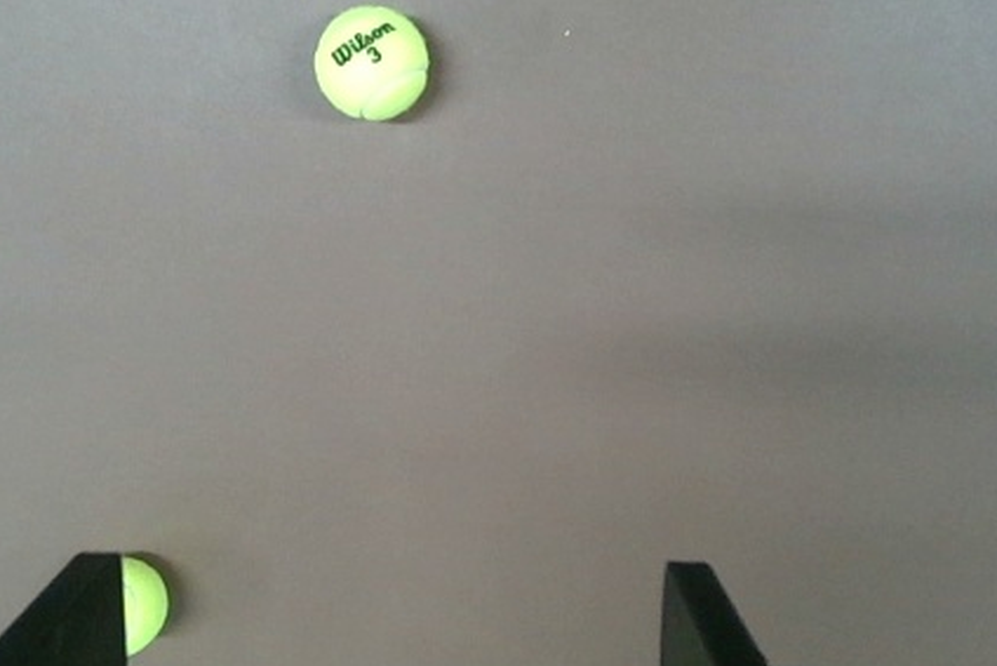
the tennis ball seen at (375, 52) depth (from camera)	53 centimeters.
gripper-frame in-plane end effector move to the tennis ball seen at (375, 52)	Left by 4 centimeters; up by 16 centimeters.
